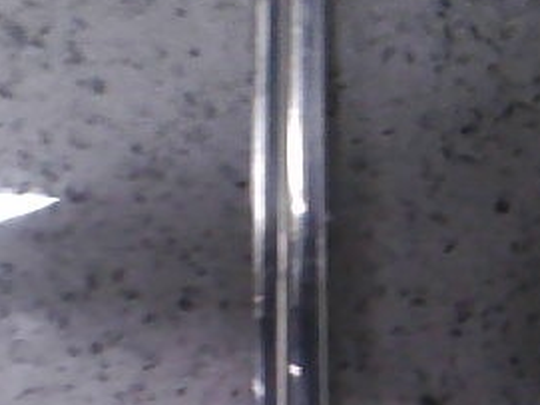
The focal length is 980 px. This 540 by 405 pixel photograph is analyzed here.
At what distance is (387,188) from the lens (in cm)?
16.1

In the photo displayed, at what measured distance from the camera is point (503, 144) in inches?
6.30

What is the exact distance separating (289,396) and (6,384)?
0.047 metres

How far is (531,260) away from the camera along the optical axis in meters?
0.164

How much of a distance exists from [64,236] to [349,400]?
0.181 feet

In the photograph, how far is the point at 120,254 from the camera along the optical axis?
0.161 meters

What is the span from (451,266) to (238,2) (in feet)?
0.182

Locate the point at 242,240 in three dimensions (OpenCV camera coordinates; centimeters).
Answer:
(-0.5, 0.6, 16.1)

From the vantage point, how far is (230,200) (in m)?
0.160

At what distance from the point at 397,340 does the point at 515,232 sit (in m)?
0.027

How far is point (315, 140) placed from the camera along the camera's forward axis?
15.8 cm

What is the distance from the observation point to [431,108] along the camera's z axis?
0.159m

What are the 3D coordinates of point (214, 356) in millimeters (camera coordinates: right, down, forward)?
(-9, 26, 165)

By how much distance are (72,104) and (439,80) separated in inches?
2.30

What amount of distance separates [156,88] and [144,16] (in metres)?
0.011

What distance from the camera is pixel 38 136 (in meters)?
0.157

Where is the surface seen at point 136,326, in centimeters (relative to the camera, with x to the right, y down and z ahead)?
(-2.2, 2.1, 16.3)

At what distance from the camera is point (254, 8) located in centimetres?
15.4
